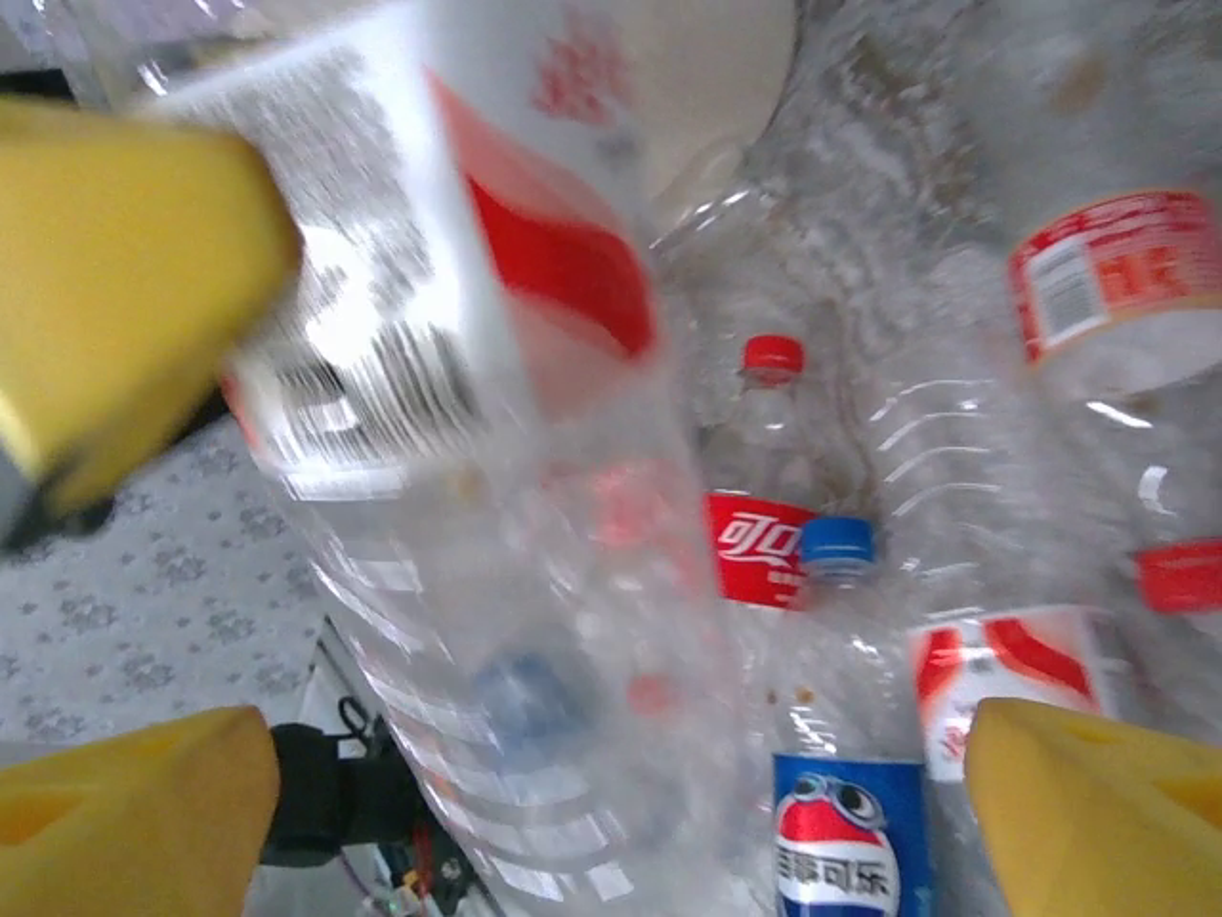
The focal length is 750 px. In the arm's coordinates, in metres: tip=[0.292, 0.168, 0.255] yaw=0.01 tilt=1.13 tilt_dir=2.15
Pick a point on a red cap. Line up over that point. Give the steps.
Red cap: at (770, 352)
Spot straight below the gripper: (1184, 762)
Gap right in the image ≈ -0.106 m
Gap up in the image ≈ 0.187 m
Image right, in the arm's axes = (cos(yaw), sin(yaw)) = (cos(0.01), sin(0.01)) = (1.000, 0.010)
Image up, in the arm's axes = (-sin(yaw), cos(yaw)) = (-0.010, 1.000)
Move = gap right × image right + gap up × image up = -0.106 × (1.000, 0.010) + 0.187 × (-0.010, 1.000) = (-0.108, 0.186) m
New position = tip + move = (0.292, 0.168) + (-0.108, 0.186) = (0.184, 0.354) m
Distance to move = √((-0.108)² + 0.186²) = 0.215 m
Lined up already (within 0.02 m)? 0.215 ≥ 0.02, so no
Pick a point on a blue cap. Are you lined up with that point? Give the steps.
Blue cap: at (837, 543)
Spot straight below the gripper: (1184, 762)
Gap right in the image ≈ -0.087 m
Gap up in the image ≈ 0.087 m
Image right, in the arm's axes = (cos(yaw), sin(yaw)) = (cos(0.01), sin(0.01)) = (1.000, 0.010)
Image up, in the arm's axes = (-sin(yaw), cos(yaw)) = (-0.010, 1.000)
Move = gap right × image right + gap up × image up = -0.087 × (1.000, 0.010) + 0.087 × (-0.010, 1.000) = (-0.088, 0.086) m
New position = tip + move = (0.292, 0.168) + (-0.088, 0.086) = (0.204, 0.254) m
Distance to move = √((-0.088)² + 0.086²) = 0.123 m
Lined up (within 0.02 m)? 0.123 ≥ 0.02, so no
